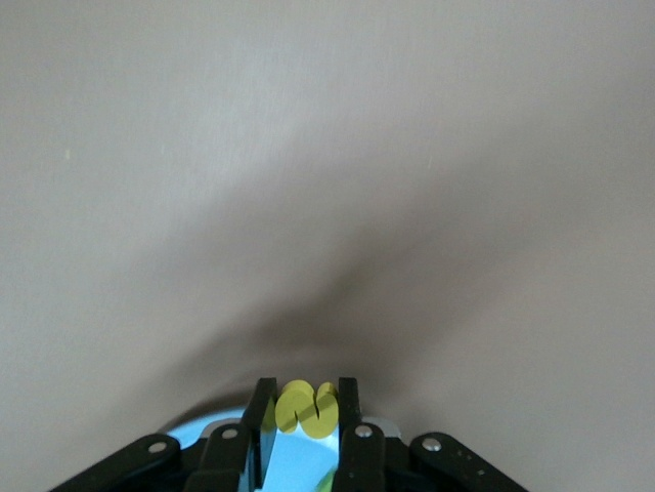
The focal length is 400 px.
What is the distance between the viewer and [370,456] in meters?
0.103

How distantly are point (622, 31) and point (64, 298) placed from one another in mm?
334

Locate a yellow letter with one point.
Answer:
(305, 412)

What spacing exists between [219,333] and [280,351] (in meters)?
0.036

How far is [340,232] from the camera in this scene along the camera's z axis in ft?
0.722

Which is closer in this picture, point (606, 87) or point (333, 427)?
point (333, 427)

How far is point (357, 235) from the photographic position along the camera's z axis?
22.1 centimetres

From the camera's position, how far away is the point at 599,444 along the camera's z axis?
0.264 m

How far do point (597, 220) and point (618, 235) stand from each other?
0.057 feet

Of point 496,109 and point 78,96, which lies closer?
point 78,96

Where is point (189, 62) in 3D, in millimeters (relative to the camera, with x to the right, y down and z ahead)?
(-70, -94, 196)

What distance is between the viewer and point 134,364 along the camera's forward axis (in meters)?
0.224

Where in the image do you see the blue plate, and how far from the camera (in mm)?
(292, 466), 240 mm

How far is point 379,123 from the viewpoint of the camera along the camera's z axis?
21.1 cm

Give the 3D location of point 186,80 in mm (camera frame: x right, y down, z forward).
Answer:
(-72, -85, 198)

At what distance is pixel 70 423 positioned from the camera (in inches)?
8.93

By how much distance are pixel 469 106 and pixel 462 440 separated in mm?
204

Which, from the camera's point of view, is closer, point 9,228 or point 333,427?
point 333,427

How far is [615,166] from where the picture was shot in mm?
227
